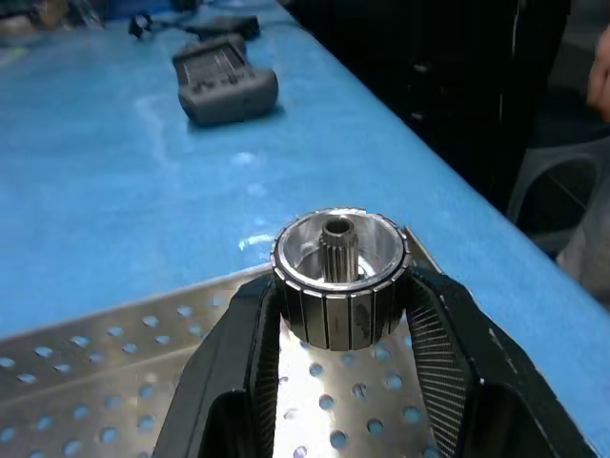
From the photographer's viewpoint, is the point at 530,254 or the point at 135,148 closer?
the point at 530,254

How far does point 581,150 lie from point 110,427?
3.335 feet

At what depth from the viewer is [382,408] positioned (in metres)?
0.146

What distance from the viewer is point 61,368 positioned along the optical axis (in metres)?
0.162

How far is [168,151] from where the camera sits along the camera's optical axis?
0.328m

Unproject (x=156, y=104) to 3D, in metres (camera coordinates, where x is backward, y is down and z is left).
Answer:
(-0.412, -0.143, 0.165)

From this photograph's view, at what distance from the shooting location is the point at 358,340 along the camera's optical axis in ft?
0.321

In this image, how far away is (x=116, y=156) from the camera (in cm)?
33.4

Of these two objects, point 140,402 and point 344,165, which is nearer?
point 140,402

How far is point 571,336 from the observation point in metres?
0.163

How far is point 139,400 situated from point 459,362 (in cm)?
14.5

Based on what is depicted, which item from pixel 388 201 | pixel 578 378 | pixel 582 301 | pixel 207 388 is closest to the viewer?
pixel 207 388

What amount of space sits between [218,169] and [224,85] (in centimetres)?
9.3

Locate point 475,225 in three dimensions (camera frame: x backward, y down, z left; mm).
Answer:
(-220, -5, -100)

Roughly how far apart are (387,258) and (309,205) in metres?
0.153

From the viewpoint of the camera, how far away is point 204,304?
17.0 cm

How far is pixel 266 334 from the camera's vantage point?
0.256ft

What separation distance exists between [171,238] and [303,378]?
0.427ft

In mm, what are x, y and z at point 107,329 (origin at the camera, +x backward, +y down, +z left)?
(-162, 42, 86)

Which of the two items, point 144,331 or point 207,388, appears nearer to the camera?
point 207,388

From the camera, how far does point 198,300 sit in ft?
0.555

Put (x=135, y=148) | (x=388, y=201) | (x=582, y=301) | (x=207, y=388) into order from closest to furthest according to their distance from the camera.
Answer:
(x=207, y=388)
(x=582, y=301)
(x=388, y=201)
(x=135, y=148)

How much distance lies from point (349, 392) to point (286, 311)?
0.071 meters
